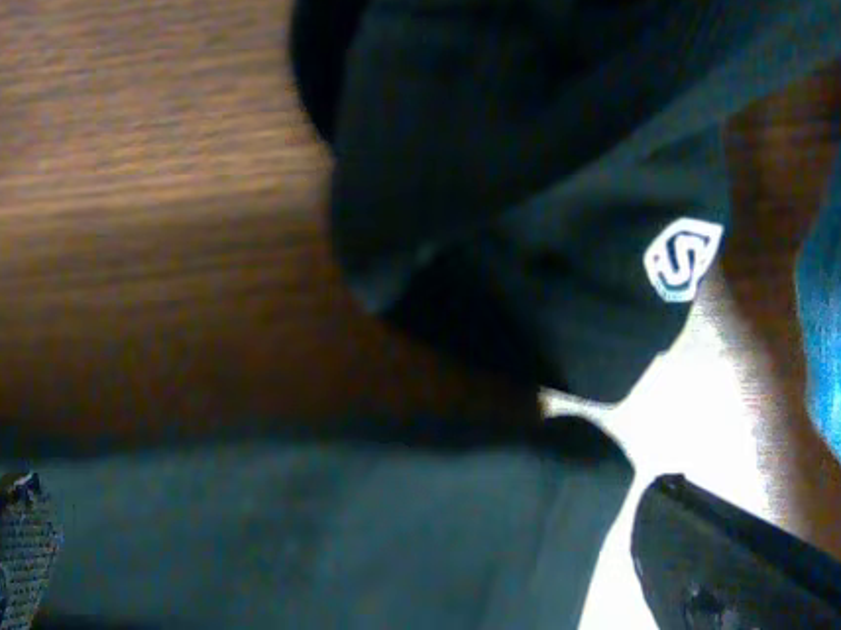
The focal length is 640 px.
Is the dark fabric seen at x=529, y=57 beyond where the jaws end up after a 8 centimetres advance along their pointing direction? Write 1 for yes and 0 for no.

0

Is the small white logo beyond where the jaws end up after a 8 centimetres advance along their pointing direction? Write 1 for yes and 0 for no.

0

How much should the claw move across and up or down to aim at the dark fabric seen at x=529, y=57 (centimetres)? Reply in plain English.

Shift it 3.5 centimetres to the right and 5.9 centimetres up.

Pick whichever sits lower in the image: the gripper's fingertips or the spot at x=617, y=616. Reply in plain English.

In the image, the spot at x=617, y=616 appears lower than the gripper's fingertips.

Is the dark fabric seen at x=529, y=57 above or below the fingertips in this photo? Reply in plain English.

The dark fabric seen at x=529, y=57 appears above the fingertips in the photo.

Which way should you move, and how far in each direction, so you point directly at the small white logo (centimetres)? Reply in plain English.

Jog 6.6 centimetres to the right and 2.4 centimetres up.

